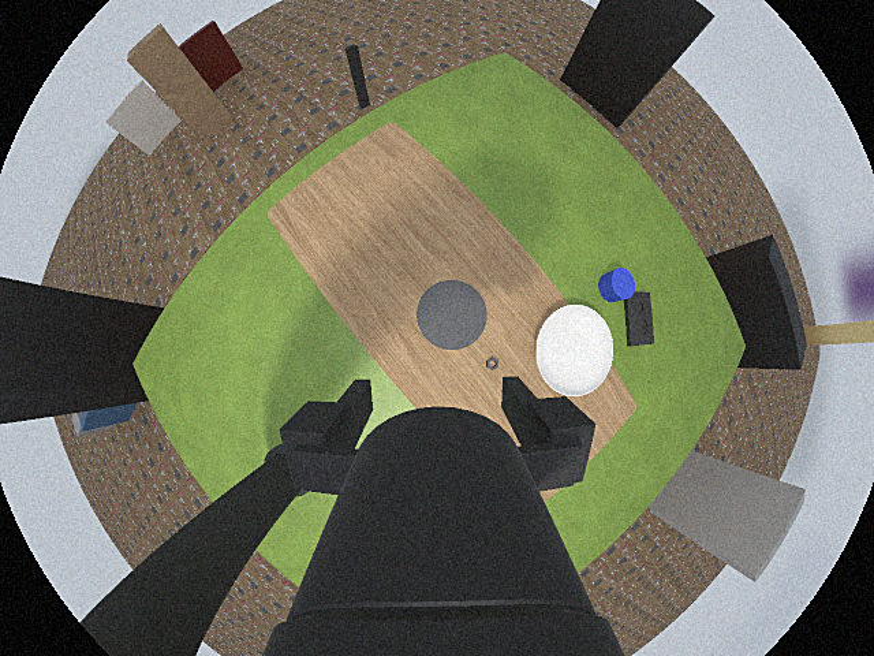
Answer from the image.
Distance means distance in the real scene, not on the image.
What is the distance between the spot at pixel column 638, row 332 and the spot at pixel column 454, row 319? ~32.6 cm
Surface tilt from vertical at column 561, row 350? ~90 deg
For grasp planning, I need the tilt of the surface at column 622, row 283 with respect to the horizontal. ~0 deg
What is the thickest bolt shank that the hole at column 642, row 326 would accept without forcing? ~2.8 cm
